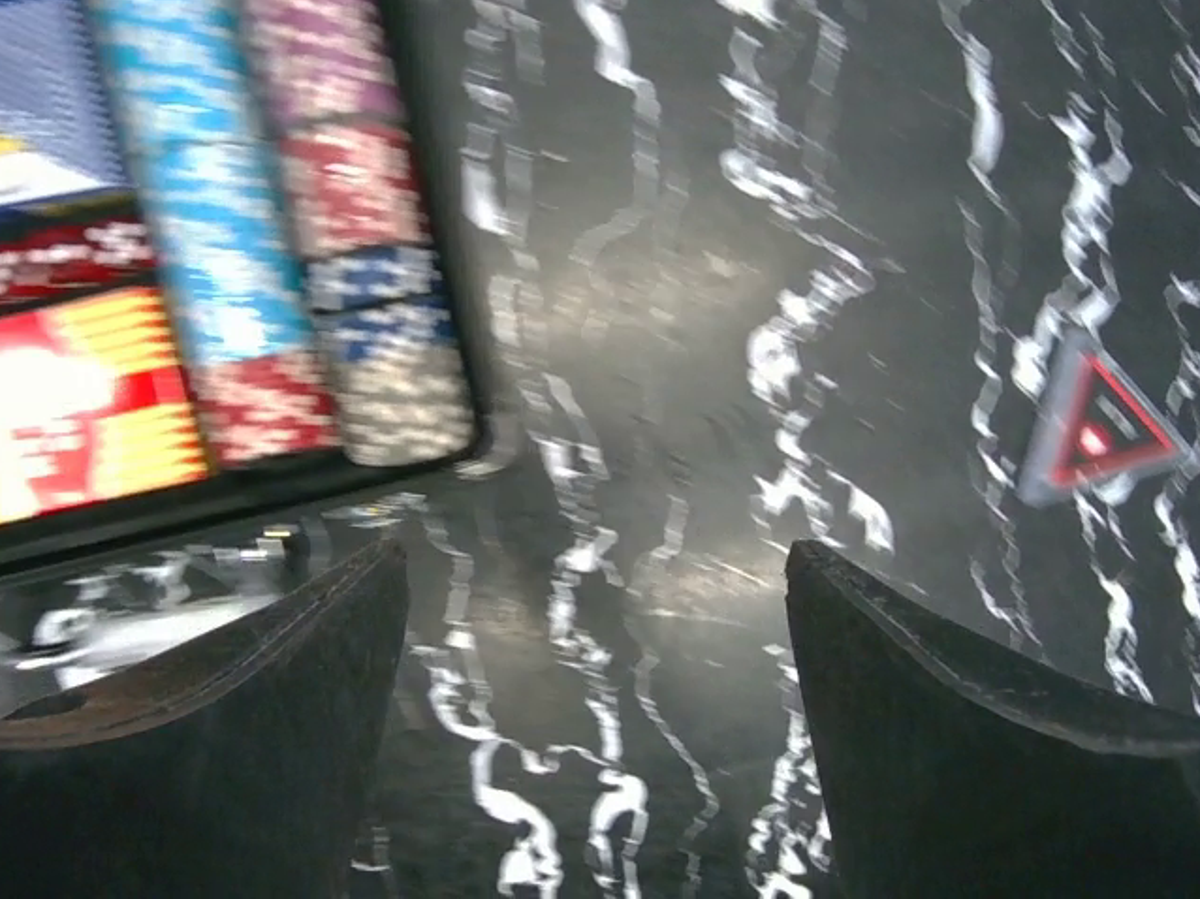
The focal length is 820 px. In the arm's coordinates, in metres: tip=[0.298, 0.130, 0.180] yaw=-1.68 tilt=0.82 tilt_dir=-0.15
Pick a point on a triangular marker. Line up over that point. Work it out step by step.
Triangular marker: pixel (1105, 437)
Going straight down, the gripper lands at: (557, 477)
Error right in the picture ≈ 0.224 m
Error up in the picture ≈ 0.014 m
Picture right, in the arm's axes = (cos(yaw), sin(yaw)) = (cos(-1.68), sin(-1.68)) = (-0.109, -0.994)
Picture up, in the arm's axes = (-sin(yaw), cos(yaw)) = (0.994, -0.109)
Move = error right * picture right + error up * picture up = 0.224 * (-0.109, -0.994) + 0.014 * (0.994, -0.109) = (-0.011, -0.224) m
Goal = tip + move = (0.298, 0.130) + (-0.011, -0.224) = (0.287, -0.094) m
Distance to move = sqrt((-0.011)^2 + (-0.224)^2) = 0.224 m
Already lined up (within 0.02 m)? 0.224 >= 0.02, so no
